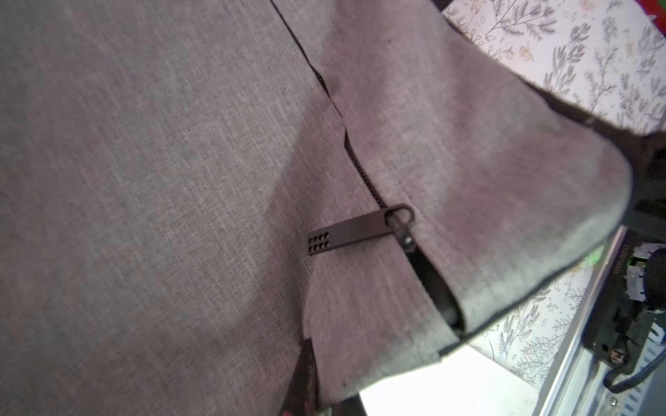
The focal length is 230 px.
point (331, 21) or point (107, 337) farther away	Point (331, 21).
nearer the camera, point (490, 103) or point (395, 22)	Point (490, 103).
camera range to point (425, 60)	87 mm.
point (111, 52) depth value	100 mm.
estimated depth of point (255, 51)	112 mm.
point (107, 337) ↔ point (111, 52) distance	110 mm.
